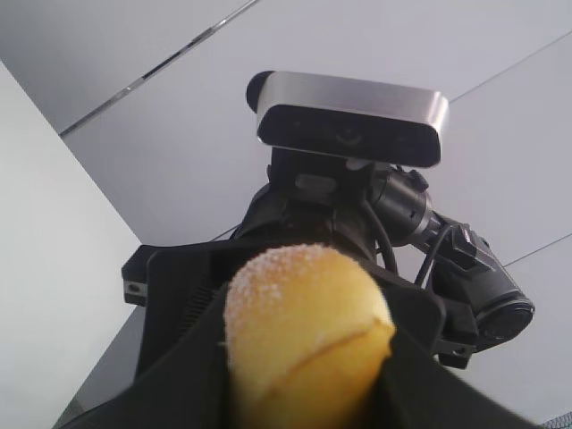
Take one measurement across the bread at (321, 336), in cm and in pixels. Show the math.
Physical span ≈ 3.3 cm
Edges: (226, 336), (391, 336)
Apparent span = 391 - 226 = 165 px
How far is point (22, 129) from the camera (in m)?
0.655
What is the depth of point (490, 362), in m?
1.147
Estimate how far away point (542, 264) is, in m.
1.049
